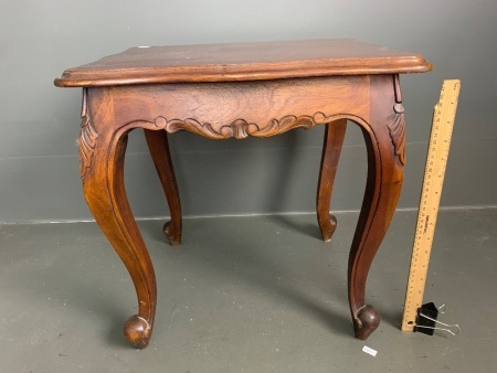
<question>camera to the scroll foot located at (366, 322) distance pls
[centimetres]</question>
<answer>116.0 cm</answer>
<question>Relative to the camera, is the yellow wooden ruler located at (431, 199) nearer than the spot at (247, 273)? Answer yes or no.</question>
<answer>Yes</answer>
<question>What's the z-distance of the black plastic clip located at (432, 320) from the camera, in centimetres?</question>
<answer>118.6 cm</answer>
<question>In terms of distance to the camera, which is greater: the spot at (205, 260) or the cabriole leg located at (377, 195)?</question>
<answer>The spot at (205, 260)</answer>
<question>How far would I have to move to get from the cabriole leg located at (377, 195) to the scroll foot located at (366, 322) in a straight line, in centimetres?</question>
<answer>25.1 cm</answer>
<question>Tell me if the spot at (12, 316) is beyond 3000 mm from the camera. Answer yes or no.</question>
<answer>No</answer>
